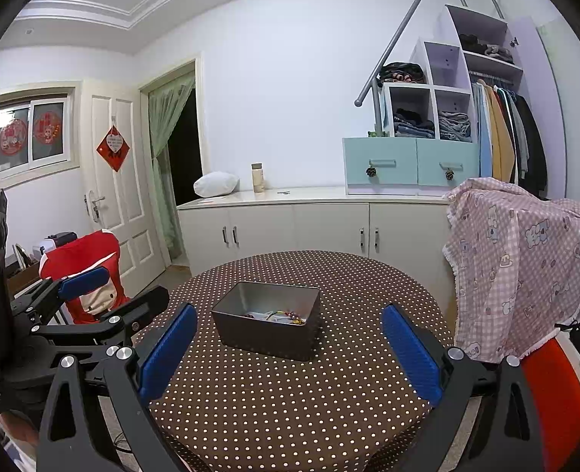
Tell me how far into the scene the brown dotted cloth seen at <290, 402> sits, measured from the camera. 22.8 centimetres.
What is the distance between the brown dotted cloth seen at <290, 402> and the grey metal box seen at <267, 336>, measured point to point? 9.6 centimetres.
Give me the direct distance from the surface at <122, 96> to the surface at <285, 73>. 155.5 centimetres.
Is it the case that the grey metal box seen at <267, 336> lies farther from the camera than the surface at <444, 243>? (yes/no) No.
